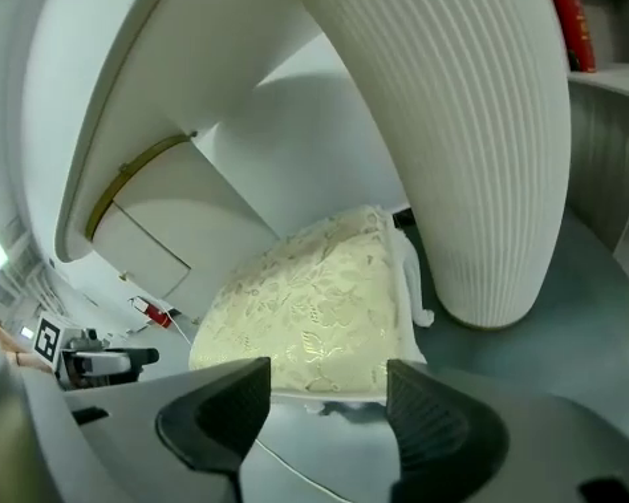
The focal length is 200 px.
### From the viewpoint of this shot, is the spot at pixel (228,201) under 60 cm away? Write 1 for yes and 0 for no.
1

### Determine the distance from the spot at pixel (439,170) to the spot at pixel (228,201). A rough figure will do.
47 cm

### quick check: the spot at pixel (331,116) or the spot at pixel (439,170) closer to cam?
It looks like the spot at pixel (439,170) is nearer.

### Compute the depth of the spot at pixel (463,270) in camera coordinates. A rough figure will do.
It's roughly 29 cm from the lens.

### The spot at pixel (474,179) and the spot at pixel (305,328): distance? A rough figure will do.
~24 cm

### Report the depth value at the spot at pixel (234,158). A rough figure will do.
Depth: 66 cm.

